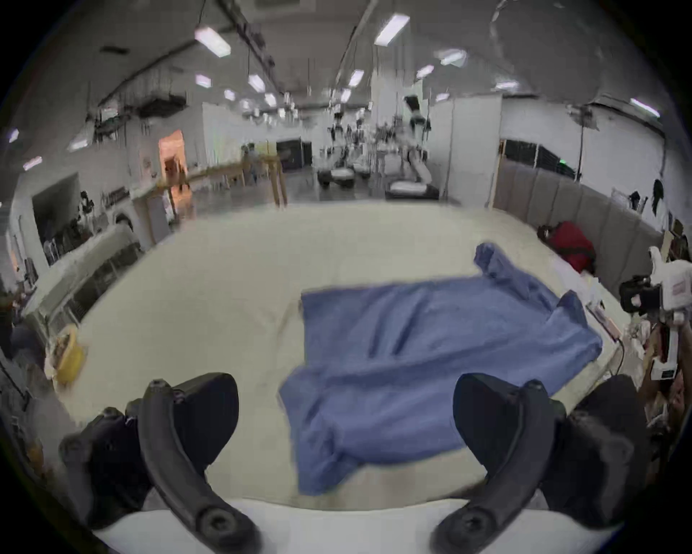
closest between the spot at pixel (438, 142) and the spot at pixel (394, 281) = the spot at pixel (394, 281)
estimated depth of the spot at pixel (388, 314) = 0.36 metres
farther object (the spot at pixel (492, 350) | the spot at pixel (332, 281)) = the spot at pixel (332, 281)
